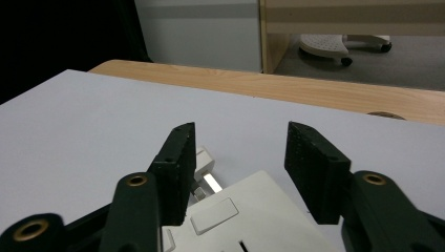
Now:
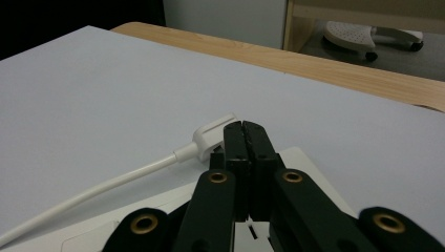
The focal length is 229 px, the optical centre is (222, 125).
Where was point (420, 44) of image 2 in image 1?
[389, 45]
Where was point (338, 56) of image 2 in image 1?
[316, 64]
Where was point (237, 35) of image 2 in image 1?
[217, 56]
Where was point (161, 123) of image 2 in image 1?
[140, 160]
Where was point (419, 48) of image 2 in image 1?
[388, 49]
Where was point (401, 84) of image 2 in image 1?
[361, 94]
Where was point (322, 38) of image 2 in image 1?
[299, 49]
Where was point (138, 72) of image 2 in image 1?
[116, 112]
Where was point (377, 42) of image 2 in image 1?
[350, 47]
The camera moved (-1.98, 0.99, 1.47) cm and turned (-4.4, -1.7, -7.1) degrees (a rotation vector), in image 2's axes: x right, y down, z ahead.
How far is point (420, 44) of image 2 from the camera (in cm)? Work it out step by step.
In image 1: (389, 45)
Lens distortion: small
With the camera's turn undone = (389, 45) rotated by (4.4, 1.7, 7.1) degrees = (415, 46)
Shift in x = 415 - 420 = -5 px, too small to triangulate
Estimated depth ≈ 151.3 cm
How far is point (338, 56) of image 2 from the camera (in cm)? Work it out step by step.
In image 1: (316, 64)
Lens distortion: small
With the camera's turn undone = (316, 64) rotated by (4.4, 1.7, 7.1) degrees = (334, 57)
Shift in x = 334 - 338 = -4 px, too small to triangulate
Estimated depth ≈ 152.4 cm
